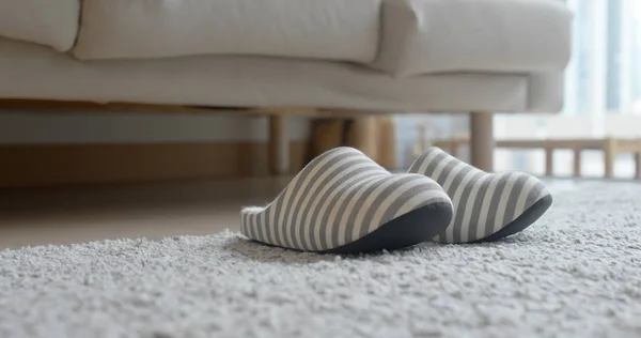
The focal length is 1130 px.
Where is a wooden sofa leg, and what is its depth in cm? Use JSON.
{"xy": [279, 144], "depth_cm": 286.1}
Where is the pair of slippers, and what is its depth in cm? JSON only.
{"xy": [394, 204], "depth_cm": 111.7}
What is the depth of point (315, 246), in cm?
116.6
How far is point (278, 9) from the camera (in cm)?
160.2
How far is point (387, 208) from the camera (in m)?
1.12
